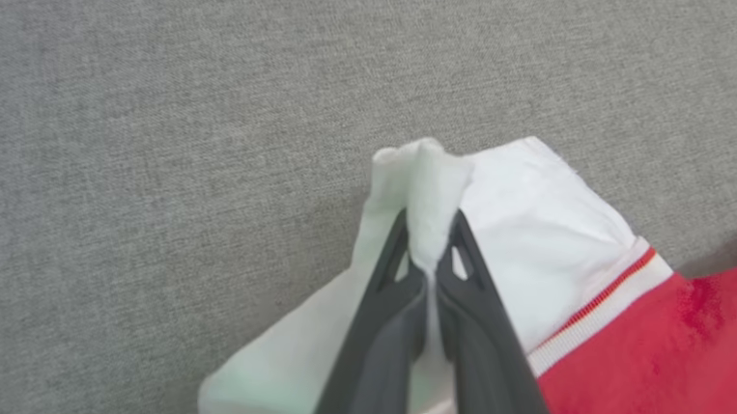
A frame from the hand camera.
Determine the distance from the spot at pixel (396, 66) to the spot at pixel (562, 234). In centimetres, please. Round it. 8
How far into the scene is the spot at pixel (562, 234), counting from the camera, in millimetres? 139
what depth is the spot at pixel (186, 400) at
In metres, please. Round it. 0.14
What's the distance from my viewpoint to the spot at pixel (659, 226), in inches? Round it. 7
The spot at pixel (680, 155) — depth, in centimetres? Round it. 18
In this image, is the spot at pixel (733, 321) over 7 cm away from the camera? Yes.
